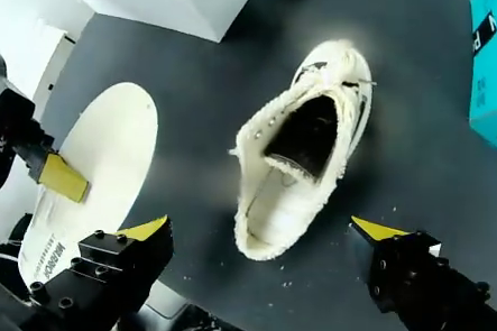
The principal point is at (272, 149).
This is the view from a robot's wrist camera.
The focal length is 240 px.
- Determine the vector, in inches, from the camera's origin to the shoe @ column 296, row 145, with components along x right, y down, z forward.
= 1.4, 0.2, 9.1
